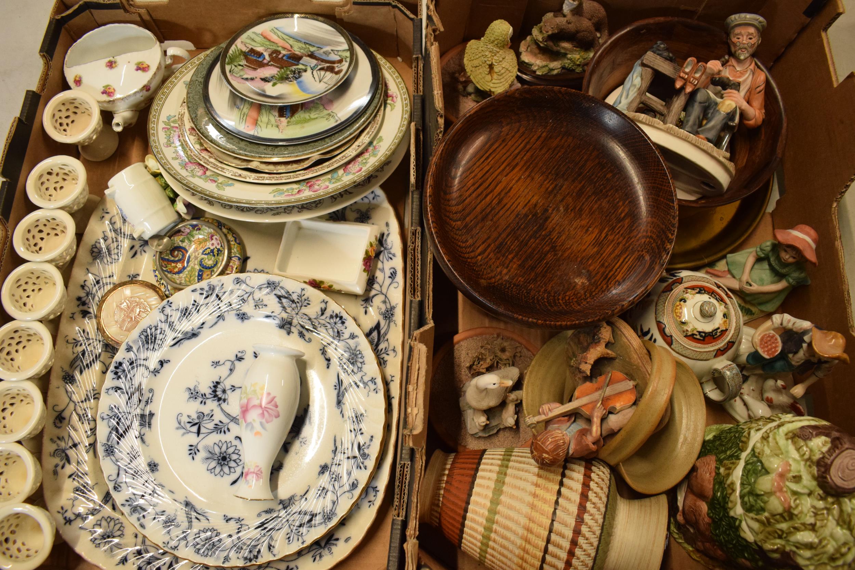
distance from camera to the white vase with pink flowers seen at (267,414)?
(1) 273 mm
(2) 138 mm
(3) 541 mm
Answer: 3
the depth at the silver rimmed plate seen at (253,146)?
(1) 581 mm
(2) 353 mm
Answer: 1
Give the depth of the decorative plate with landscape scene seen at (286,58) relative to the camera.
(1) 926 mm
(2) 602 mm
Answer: 2
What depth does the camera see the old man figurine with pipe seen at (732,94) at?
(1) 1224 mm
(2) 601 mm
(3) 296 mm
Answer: 2
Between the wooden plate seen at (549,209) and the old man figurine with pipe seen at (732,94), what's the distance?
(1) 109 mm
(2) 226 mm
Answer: 2
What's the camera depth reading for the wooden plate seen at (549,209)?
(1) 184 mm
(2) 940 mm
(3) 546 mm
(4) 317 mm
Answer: 3
